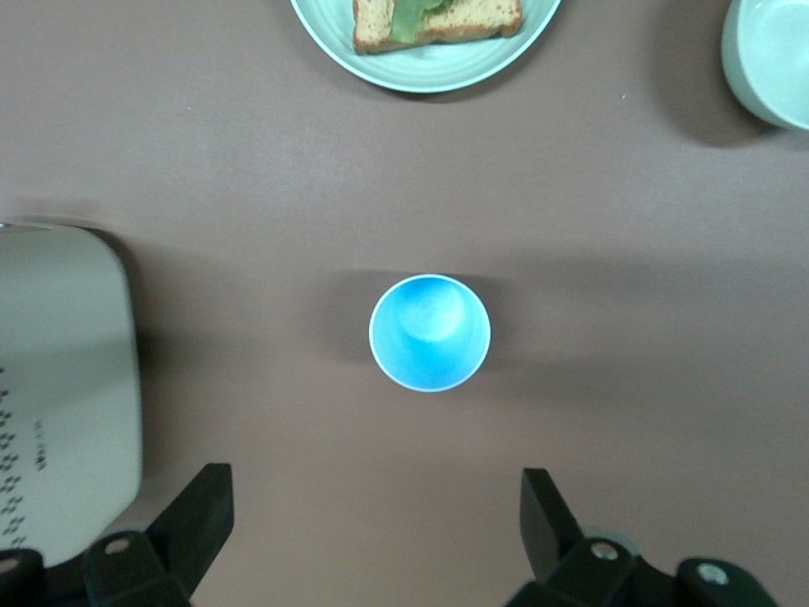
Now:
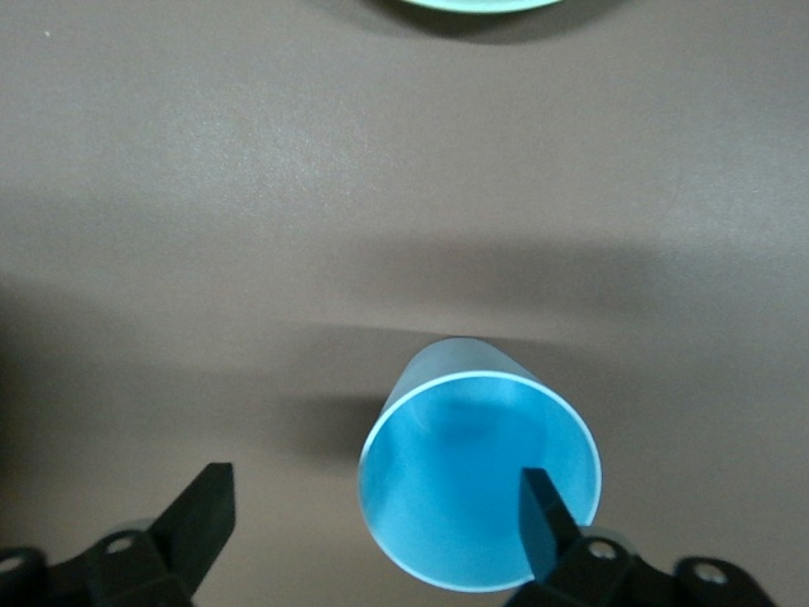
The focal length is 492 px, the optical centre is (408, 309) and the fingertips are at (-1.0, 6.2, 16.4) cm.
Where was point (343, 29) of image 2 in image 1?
[355, 98]
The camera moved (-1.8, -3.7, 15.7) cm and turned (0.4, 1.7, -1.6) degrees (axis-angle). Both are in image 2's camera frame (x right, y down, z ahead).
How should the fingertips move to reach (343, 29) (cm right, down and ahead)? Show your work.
In image 1: (355, 98)
Lens distortion: small
Without the rotation = (355, 98) rotated by (-0.4, -1.7, 1.6) degrees = (346, 100)
Shift in y = 100 - 29 = 71 px
Pixels from centre = 100 - 309 = -209 px
Depth = (focal length * move down - pixels from centre * move ahead) / shift = (492 * (-3.7) - (-209) * 15.7) / 71 = (-1820.4 - (-3281.3)) / 71 = 1460.9 / 71 = 20.6 cm
Right of the camera = (x - centre x) * depth / focal length = (343 - 408) * 20.6 / 492 = -2.7 cm
Down from the camera = (y - centre y) * depth / focal length = (29 - 309) * 20.6 / 492 = -11.7 cm
Offset = (right, down, depth) - fingertips = (-2.7, -11.7, 20.6) - (-1.0, 6.2, 16.4) = (-1.7, -17.9, 4.2) cm
Would closing now pinch that exact spot? no
